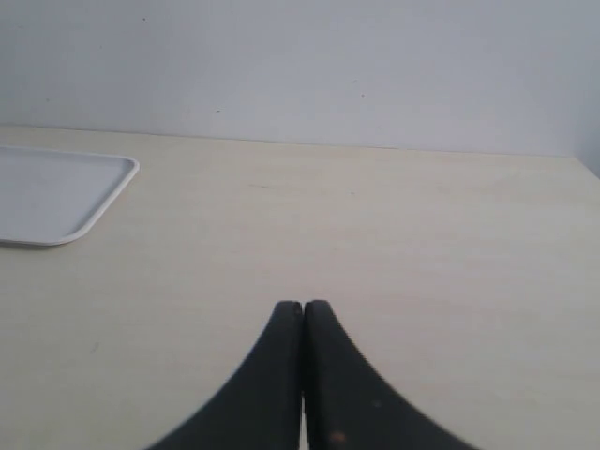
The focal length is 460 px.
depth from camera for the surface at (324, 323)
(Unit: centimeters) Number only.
10.2
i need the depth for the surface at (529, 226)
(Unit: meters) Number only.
0.531
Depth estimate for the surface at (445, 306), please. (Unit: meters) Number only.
0.411
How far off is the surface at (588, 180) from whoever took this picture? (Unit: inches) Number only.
25.2
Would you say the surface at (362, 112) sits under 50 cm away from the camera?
Nope
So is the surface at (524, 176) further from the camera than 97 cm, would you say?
Nope
